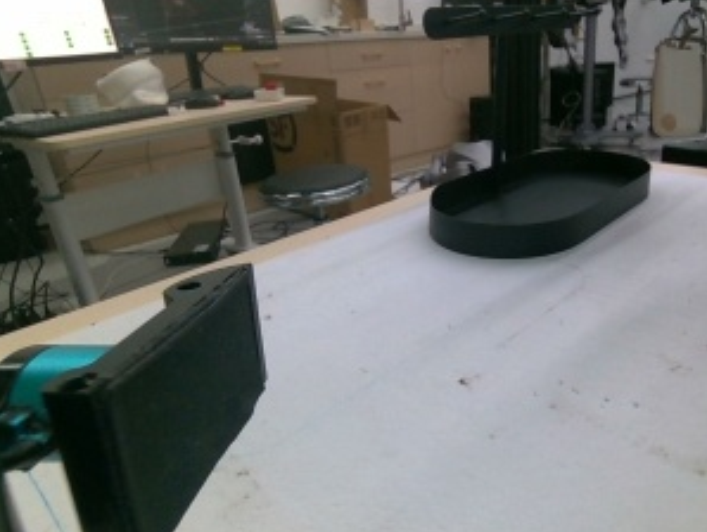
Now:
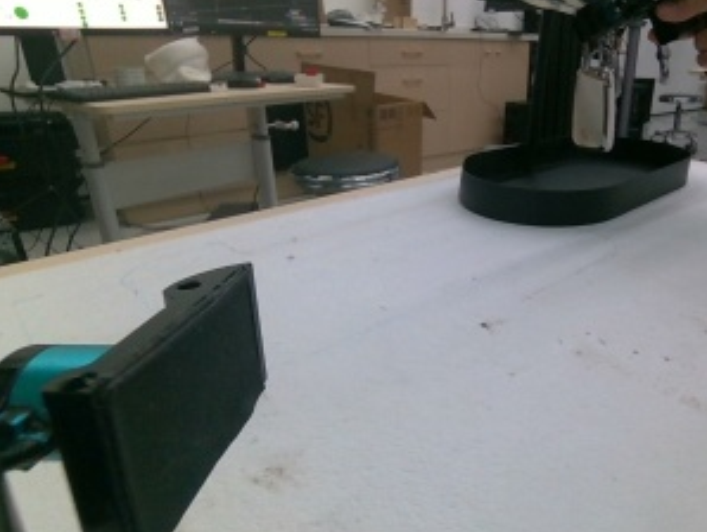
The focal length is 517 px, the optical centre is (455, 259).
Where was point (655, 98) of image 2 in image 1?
[617, 83]
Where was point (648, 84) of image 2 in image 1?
[609, 69]
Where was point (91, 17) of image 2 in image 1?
[35, 47]
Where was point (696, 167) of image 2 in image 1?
[657, 174]
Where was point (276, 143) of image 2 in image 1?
[241, 159]
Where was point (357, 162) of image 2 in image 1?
[325, 177]
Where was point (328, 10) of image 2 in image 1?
[283, 18]
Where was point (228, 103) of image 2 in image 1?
[188, 126]
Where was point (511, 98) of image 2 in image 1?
[474, 93]
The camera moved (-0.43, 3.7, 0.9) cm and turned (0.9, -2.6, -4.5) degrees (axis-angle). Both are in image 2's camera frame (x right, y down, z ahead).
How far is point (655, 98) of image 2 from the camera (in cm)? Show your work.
Same point in image 1: (617, 83)
Lens distortion: small
Without the rotation = (617, 83) rotated by (-0.9, 2.6, 4.5) degrees = (655, 104)
Parallax in y = 104 - 98 = 6 px, too small to triangulate
Estimated depth ~ 375.4 cm
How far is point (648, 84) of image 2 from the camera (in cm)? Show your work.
Same point in image 1: (609, 69)
Lens distortion: small
Without the rotation = (609, 69) rotated by (-0.9, 2.6, 4.5) degrees = (648, 89)
Parallax in y = 89 - 84 = 5 px, too small to triangulate
Estimated depth ~ 355.9 cm
